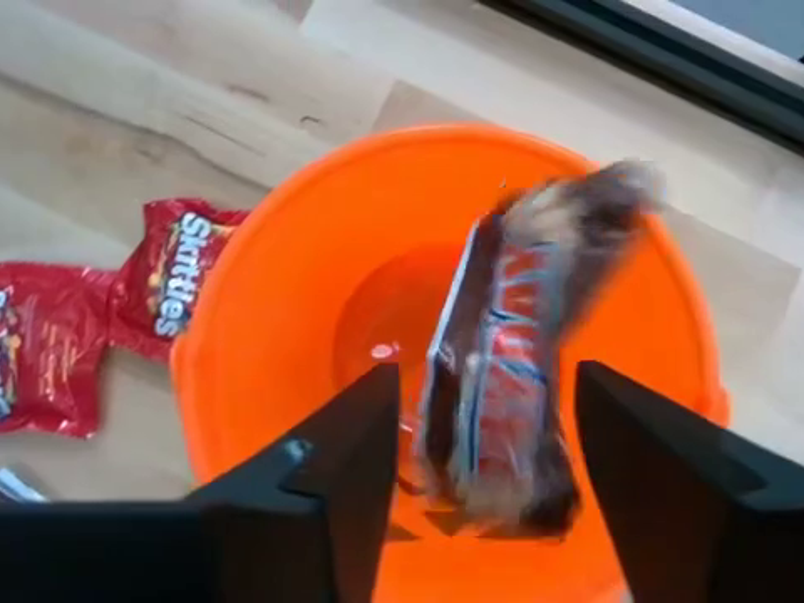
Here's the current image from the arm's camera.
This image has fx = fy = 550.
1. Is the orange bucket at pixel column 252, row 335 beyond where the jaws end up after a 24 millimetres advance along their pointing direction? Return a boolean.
True
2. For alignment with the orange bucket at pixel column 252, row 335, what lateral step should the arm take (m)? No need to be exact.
From here, 0.07 metres to the left.
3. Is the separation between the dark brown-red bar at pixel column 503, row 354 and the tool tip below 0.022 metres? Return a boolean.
True
